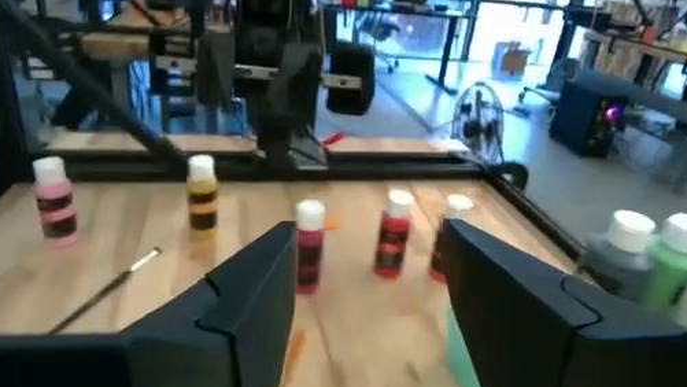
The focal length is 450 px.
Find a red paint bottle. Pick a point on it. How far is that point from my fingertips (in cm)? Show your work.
Where the fingertips would meet: pixel (380, 241), depth ≈ 10.9 cm
Red paint bottle: pixel (396, 216), depth ≈ 47.7 cm
Ahead = object depth − fingertip depth = 47.7 − 10.9 = 36.8 cm
Right of the fingertips ≈ 5.3 cm
Down from the fingertips ≈ 3.5 cm
Total distance = √(ahead² + right² + down²) = √(36.8² + 5.3² + 3.5²) = 37.3 cm
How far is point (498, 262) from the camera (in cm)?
8.1
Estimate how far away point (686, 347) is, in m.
0.044
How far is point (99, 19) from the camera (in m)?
1.588
